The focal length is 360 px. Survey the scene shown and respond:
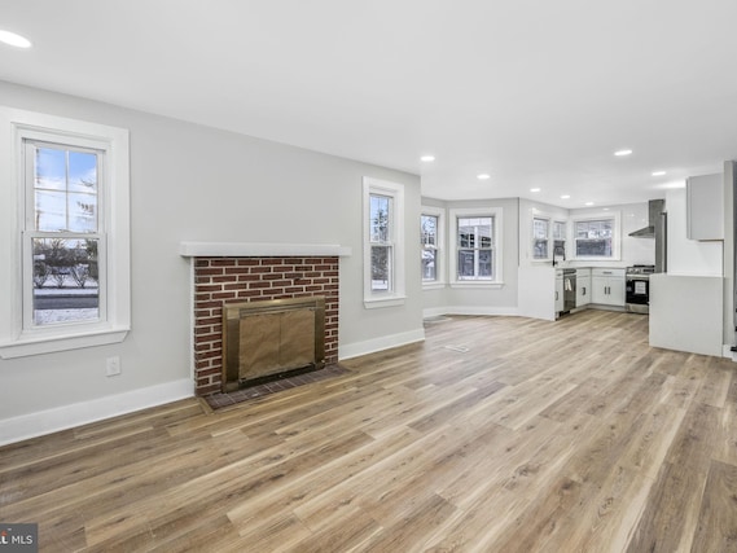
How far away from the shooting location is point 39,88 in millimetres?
2534

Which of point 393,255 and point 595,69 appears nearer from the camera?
point 595,69

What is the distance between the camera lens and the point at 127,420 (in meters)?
2.76

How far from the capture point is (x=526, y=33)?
1949 mm

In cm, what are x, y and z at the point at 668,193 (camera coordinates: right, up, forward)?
(493, 136, 603)

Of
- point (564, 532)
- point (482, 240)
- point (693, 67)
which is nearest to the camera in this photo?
point (564, 532)

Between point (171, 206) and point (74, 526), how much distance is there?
2291mm

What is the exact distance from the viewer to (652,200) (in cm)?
740

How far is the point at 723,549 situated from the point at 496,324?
5082 mm

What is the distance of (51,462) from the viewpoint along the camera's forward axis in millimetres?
2209

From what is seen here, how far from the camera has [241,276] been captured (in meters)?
3.44

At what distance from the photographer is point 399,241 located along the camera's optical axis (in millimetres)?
5047

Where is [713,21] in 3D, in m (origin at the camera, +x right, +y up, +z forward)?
(1.74, 1.29, 1.86)

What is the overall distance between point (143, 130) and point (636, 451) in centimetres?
432

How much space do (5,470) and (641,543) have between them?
3404mm

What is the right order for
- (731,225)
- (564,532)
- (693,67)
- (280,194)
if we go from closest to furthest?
(564,532)
(693,67)
(280,194)
(731,225)

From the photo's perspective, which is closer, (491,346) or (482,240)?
(491,346)

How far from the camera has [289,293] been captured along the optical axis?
3.80 meters

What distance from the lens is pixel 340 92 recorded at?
264 centimetres

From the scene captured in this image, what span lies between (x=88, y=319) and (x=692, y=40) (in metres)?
4.37

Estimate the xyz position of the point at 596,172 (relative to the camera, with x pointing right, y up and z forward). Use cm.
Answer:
(323, 147, 520)

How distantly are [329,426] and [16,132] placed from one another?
3014 mm
